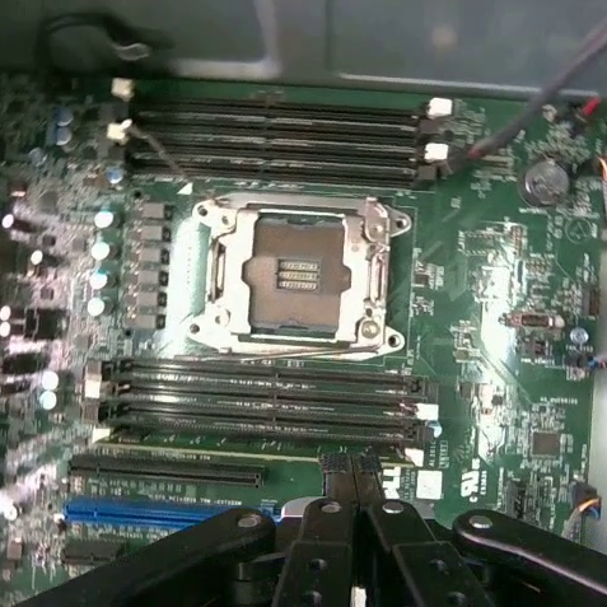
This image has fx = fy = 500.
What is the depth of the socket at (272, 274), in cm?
23.3
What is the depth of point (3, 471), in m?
0.240
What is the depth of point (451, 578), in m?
0.077
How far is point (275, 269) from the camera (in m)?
0.236
